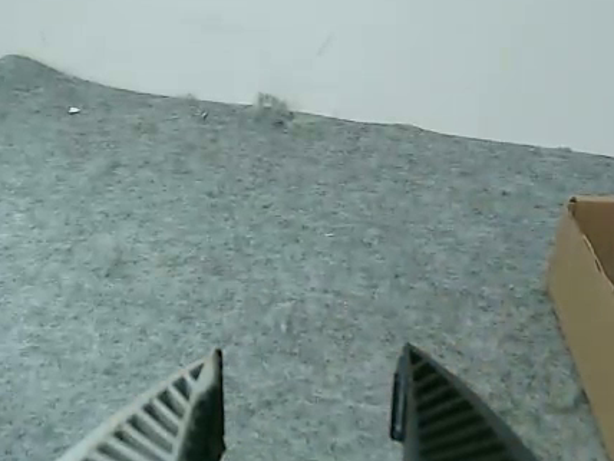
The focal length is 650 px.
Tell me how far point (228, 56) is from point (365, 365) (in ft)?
1.189

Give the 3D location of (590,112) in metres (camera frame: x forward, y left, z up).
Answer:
(0.520, -0.221, 0.091)

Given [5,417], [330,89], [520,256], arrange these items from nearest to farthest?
[5,417] < [520,256] < [330,89]

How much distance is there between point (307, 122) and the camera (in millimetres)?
539

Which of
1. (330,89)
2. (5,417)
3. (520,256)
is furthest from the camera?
(330,89)

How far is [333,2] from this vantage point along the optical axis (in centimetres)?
53.3

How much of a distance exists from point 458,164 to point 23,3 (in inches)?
17.09

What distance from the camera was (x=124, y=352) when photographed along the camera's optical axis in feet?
1.061

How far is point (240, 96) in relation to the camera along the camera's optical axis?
1.977 ft

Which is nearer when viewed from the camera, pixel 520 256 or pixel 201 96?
pixel 520 256

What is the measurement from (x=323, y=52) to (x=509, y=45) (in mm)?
150

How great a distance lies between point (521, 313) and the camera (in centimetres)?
35.7

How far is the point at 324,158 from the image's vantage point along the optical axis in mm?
490

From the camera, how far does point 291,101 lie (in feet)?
1.932

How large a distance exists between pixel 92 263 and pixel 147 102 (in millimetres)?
224

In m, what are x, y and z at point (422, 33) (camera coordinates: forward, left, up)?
(0.526, -0.091, 0.155)

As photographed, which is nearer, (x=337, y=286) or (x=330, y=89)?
(x=337, y=286)

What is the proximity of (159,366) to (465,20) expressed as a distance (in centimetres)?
35.5

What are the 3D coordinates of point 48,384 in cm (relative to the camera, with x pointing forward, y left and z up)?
(30.6, 12.4, -7.4)

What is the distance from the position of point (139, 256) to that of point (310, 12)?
270mm

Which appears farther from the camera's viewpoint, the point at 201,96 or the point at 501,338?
the point at 201,96

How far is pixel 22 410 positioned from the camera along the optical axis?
292 millimetres

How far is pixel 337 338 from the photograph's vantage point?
33.4 cm
